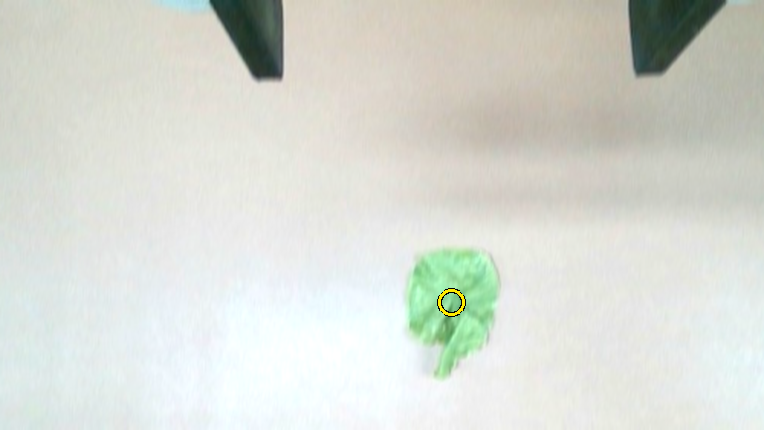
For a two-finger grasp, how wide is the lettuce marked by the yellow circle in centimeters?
9.5 cm
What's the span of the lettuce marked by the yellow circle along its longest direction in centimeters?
13.4 cm
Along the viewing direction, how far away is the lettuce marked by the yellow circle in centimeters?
64.9 cm
